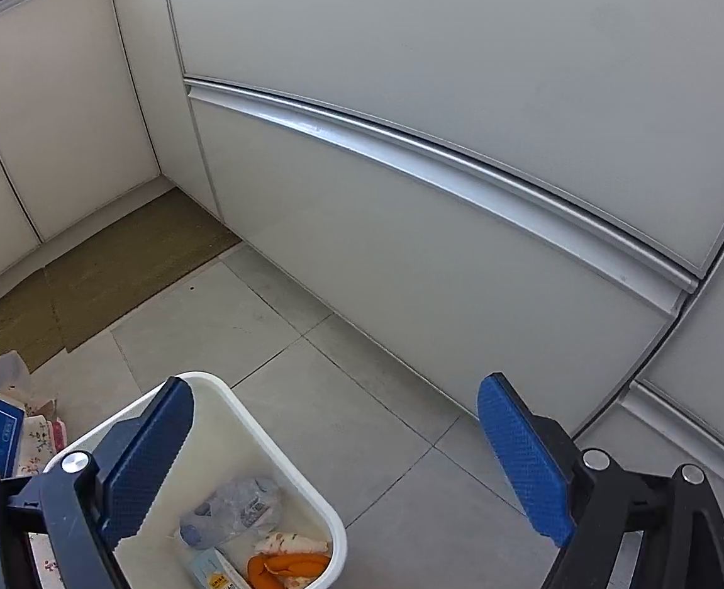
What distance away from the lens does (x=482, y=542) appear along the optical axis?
1.447 ft

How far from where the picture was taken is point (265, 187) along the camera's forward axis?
1.805 feet

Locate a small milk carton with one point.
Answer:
(224,584)

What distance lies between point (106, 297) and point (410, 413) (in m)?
0.708

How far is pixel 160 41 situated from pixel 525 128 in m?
0.662

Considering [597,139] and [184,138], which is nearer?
[597,139]

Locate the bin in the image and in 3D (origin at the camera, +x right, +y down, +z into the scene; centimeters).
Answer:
(280, 465), at (-6.0, 13.1, 27.2)

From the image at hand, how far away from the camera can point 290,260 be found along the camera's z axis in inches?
24.74

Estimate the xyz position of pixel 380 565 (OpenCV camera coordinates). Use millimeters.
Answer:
(32, 362, 427)

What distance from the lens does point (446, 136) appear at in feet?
0.921

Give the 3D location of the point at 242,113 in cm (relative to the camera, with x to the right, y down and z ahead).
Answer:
(-16.3, -24.9, 47.7)

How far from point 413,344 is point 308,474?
24.5 centimetres

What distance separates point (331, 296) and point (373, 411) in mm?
192

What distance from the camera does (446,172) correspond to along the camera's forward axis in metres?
0.304

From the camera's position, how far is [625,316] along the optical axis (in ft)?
0.793

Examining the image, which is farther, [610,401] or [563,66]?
[610,401]

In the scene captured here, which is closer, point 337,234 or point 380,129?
point 380,129

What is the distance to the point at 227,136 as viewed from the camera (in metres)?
0.549

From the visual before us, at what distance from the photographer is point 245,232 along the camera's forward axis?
71.6 centimetres

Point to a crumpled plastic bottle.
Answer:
(234, 509)
